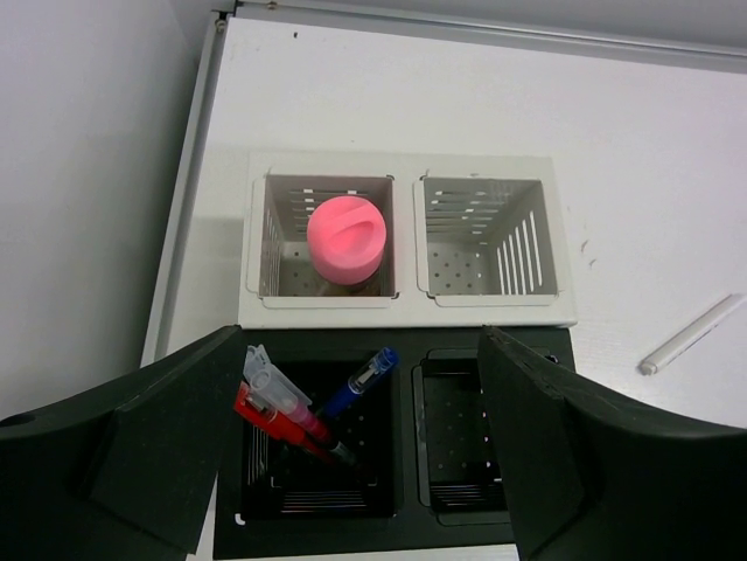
### If the aim is to nudge the white pen at <691, 336> so it ends up further from the blue pen at <364, 379>, should the gripper contact the white pen at <691, 336> on its right or left side from the camera's perspective?
left

### Nudge the white pen at <691, 336> a little leftward in the picture: are the blue pen at <364, 379> and the white pen at <691, 336> then closer together or further apart?
closer together

### If the blue pen at <364, 379> and the white pen at <691, 336> swapped places, would the blue pen at <364, 379> end up farther from the camera than it is now?
yes

